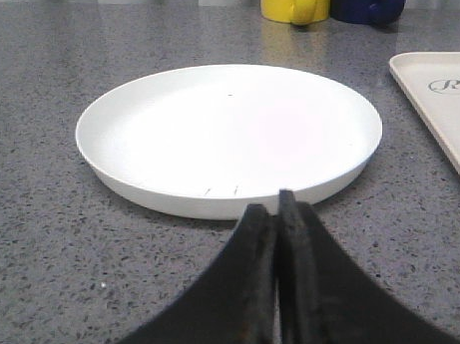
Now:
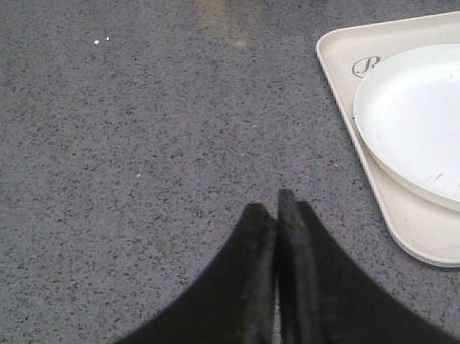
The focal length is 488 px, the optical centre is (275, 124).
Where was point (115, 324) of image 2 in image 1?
[122, 262]
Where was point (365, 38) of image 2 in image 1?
[442, 67]
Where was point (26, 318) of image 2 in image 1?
[15, 242]
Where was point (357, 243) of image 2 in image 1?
[441, 227]
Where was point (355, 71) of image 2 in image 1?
[432, 87]
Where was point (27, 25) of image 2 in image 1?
[94, 29]
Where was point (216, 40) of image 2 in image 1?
[280, 55]
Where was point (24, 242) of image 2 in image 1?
[37, 176]
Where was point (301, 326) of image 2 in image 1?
on the gripper
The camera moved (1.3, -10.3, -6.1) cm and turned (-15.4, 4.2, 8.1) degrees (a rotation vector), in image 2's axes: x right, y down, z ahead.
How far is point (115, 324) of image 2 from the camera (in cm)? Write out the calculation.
Same point in image 1: (122, 262)
Lens distortion: small
Corrected for the turn = (122, 262) rotated by (15.4, -4.2, -8.1) degrees = (101, 151)
Shift in y = 151 - 324 = -173 px
Pixels from centre = 151 - 124 = 27 px
Depth = (focal length × move down - pixels from centre × move ahead) / shift = (488 × (-10.3) - 27 × (-6.1)) / (-173) = (-5026.4 - (-164.7)) / (-173) = -4861.7 / (-173) = 28.1 cm
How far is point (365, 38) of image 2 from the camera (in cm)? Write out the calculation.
Same point in image 1: (442, 67)
Lens distortion: small
Corrected for the turn = (442, 67) rotated by (15.4, -4.2, -8.1) degrees = (394, -93)
Shift in y = -93 - 38 = -131 px
Pixels from centre = -93 - 124 = -217 px
Depth = (focal length × move down - pixels from centre × move ahead) / shift = (488 × (-10.3) - (-217) × (-6.1)) / (-131) = (-5026.4 - 1323.7) / (-131) = -6350.1 / (-131) = 48.5 cm
